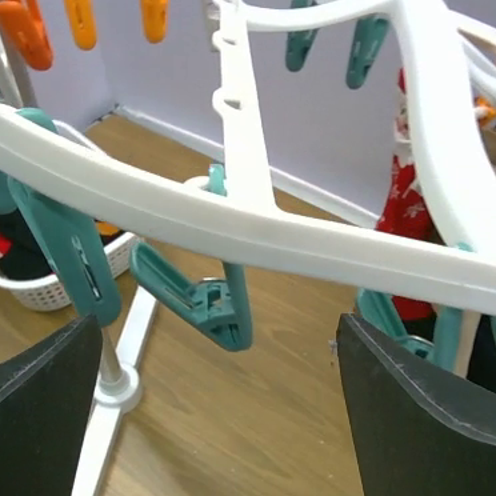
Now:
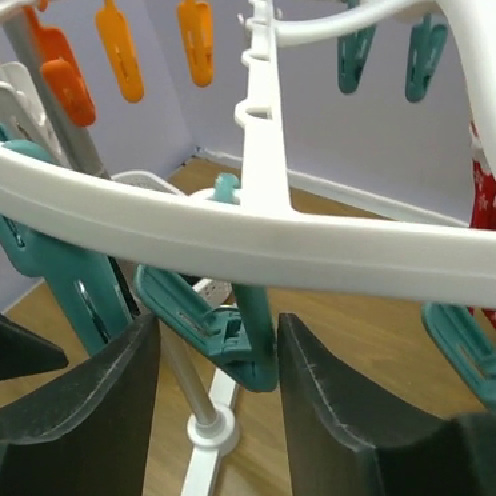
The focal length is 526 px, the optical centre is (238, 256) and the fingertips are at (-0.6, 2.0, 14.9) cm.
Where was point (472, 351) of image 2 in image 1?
[389, 332]
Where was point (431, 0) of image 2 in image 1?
[385, 13]
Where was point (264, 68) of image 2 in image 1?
[235, 54]
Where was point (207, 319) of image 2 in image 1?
[189, 292]
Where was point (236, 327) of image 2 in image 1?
[216, 296]
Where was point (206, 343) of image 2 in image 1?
[192, 312]
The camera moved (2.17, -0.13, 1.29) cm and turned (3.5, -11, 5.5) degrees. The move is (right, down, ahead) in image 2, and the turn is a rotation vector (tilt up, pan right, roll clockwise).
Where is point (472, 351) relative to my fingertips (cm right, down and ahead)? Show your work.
Same point in image 1: (389, 332)
Lens distortion: small
With the camera's turn undone = (389, 332) rotated by (-3.5, 11, -5.5) degrees = (518, 351)
Shift in x = 518 - 472 = 46 px
Pixels from centre = 518 - 238 = 280 px
Depth = (focal length * move right - pixels from centre * move ahead) / shift = (526 * 2.17 - 280 * 1.29) / 46 = (1141.42 - 361.2) / 46 = 780.22 / 46 = 17.0 cm
Right of the camera = (x - centre x) * depth / focal length = (472 - 238) * 17.0 / 526 = 7.6 cm
Down from the camera = (y - centre y) * depth / focal length = (351 - 256) * 17.0 / 526 = 3.1 cm
From the fingertips = (right, down, depth) - fingertips = (7.6, 3.1, 17.0) - (-0.6, 2.0, 14.9) = (8.2, 1.1, 2.1) cm
Between the fingers? no
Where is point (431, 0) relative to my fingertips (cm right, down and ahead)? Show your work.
Same point in image 1: (385, 13)
Lens distortion: small
With the camera's turn undone = (385, 13) rotated by (-3.5, 11, -5.5) degrees = (471, 17)
Shift in x = 471 - 431 = 40 px
Pixels from centre = 471 - 238 = 233 px
Depth = (focal length * move right - pixels from centre * move ahead) / shift = (526 * 2.17 - 233 * 1.29) / 40 = (1141.42 - 300.57) / 40 = 840.85 / 40 = 21.0 cm
Right of the camera = (x - centre x) * depth / focal length = (431 - 238) * 21.0 / 526 = 7.7 cm
Down from the camera = (y - centre y) * depth / focal length = (0 - 256) * 21.0 / 526 = -10.2 cm
From the fingertips = (right, down, depth) - fingertips = (7.7, -10.2, 21.0) - (-0.6, 2.0, 14.9) = (8.3, -12.2, 6.1) cm
Between the fingers? no
